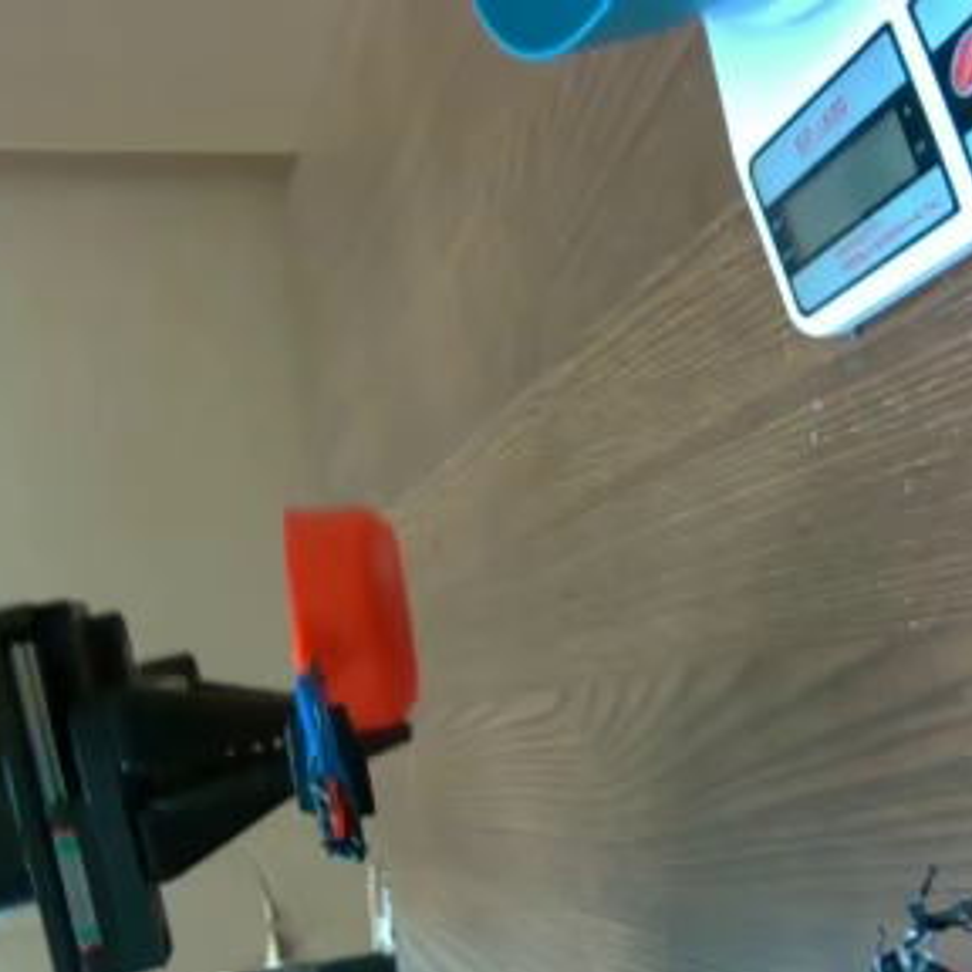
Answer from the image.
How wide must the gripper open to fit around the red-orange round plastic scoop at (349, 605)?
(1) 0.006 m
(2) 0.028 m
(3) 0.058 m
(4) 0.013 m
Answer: (2) 0.028 m
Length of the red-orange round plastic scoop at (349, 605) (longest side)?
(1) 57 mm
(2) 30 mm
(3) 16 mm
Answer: (1) 57 mm
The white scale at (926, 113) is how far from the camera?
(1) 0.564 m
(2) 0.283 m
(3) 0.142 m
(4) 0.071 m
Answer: (2) 0.283 m
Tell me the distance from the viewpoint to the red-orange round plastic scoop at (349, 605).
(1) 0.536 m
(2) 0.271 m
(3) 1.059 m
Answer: (2) 0.271 m
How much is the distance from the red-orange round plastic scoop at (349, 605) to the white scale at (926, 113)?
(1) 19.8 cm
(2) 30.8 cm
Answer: (1) 19.8 cm
